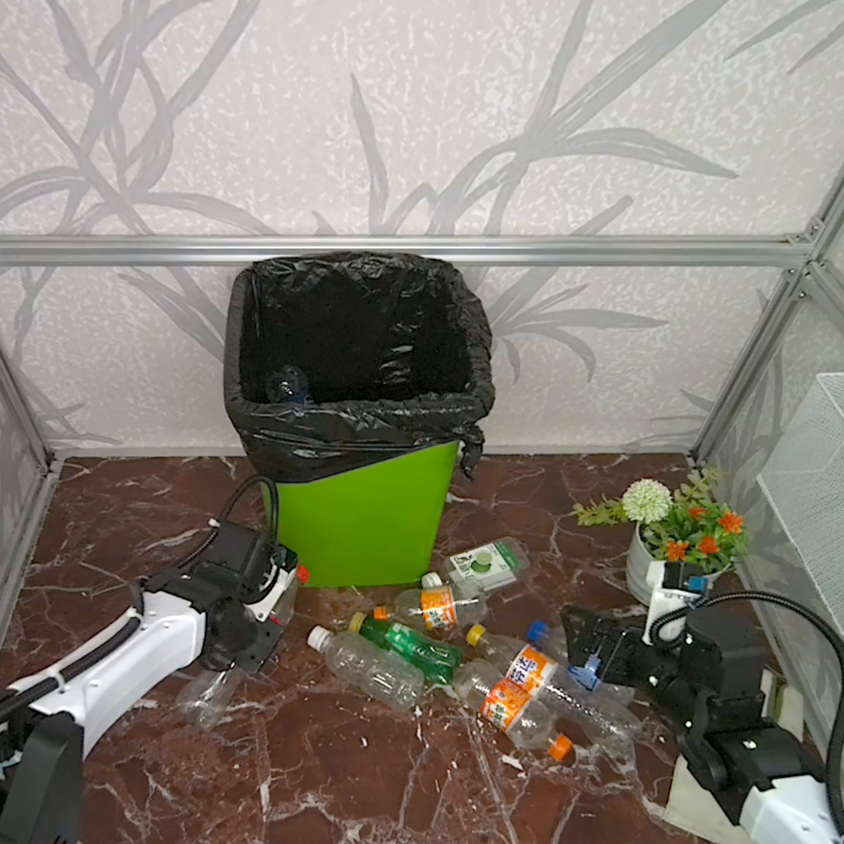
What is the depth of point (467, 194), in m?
0.938
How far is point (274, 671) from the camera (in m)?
0.972
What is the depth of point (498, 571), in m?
1.036
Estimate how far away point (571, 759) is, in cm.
89.1
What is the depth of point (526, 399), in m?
1.210
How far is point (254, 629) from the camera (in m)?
0.817
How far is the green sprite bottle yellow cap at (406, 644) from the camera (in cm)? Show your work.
Actual size: about 16.7 cm
Edges: (351, 616), (461, 671)
Apparent size = sqrt((461 - 351)^2 + (671 - 616)^2) = 123 px
Focal length: about 700 px
Depth = focal length * actual size / apparent size = 700 * 16.7 / 123 = 95.0 cm
